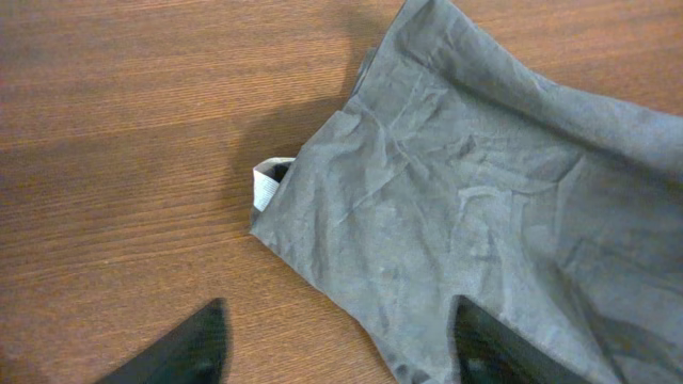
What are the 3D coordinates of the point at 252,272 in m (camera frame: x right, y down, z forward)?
(-0.066, 0.058, 0.253)

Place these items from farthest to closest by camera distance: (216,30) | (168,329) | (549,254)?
(216,30), (549,254), (168,329)

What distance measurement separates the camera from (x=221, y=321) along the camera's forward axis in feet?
0.297

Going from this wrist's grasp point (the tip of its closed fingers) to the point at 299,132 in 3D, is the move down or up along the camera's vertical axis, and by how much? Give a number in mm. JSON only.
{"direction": "up", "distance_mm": 84}

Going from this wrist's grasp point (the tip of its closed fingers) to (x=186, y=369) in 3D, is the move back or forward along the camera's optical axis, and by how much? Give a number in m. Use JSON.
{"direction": "back", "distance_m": 0.024}

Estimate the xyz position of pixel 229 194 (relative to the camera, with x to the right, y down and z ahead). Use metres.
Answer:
(-0.087, 0.001, 0.268)

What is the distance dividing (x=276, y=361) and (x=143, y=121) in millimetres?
212

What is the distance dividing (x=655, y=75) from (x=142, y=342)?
20.55 inches

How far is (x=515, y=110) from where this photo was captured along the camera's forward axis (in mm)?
309

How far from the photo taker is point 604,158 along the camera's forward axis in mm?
311

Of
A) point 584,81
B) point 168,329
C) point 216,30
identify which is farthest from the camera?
point 584,81

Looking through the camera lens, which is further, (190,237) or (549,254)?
(549,254)

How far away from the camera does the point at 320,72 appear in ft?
1.012

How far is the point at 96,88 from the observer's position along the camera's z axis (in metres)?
0.281

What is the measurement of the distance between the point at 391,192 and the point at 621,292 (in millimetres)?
201

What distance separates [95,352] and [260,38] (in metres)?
0.274

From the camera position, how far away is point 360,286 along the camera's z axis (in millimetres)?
253

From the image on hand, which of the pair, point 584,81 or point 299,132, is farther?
point 584,81

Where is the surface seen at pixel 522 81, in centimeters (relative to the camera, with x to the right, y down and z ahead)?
(16.1, -10.0, 30.8)

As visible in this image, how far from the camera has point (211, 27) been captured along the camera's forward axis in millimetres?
309

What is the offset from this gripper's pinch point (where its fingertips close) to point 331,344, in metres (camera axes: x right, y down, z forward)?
(-0.007, 0.073, 0.150)

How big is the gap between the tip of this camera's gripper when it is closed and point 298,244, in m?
0.162

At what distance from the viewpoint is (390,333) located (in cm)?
24.9

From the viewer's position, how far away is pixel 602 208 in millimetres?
296

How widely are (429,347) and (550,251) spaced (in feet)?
0.418

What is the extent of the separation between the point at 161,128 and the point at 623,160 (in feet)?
1.322

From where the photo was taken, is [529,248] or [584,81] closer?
[529,248]
